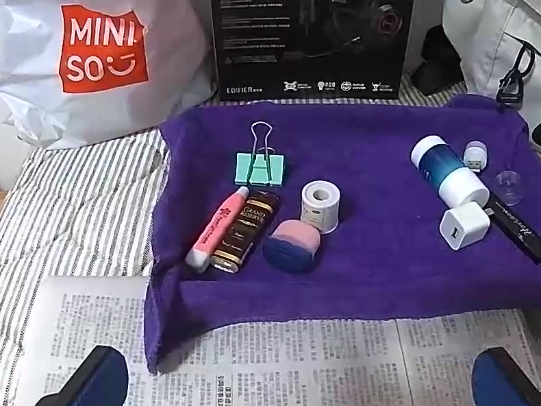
Suppose the pink tube @ (216,230) is rotated so it points at the white tape roll @ (322,206). Does it then point left or right in the camera's view? -> Right.
If the black stick @ (518,226) and the teal binder clip @ (261,166) were packed into a tray keeping their left-to-right order from the photo, which end would the teal binder clip @ (261,166) go in, left or right? -> Left.
If the pink tube @ (216,230) stays put and the white charger @ (463,226) is nudged so they touch, which way is the white charger @ (463,226) nudged, right or left, as the camera sees it? -> Left.
Rotate the picture 90 degrees clockwise. Does the pink-blue sponge @ (294,242) end up above or below the blue-white bottle @ (448,169)? -> Above.
If the two vertical halves of the frame changed places, would the black stick @ (518,226) be found to the left of the centre line? -> Yes.
For someone opposite the camera, to bring the white charger @ (463,226) closer to the white tape roll @ (322,206), should I say move it to your right or left? -> Right.
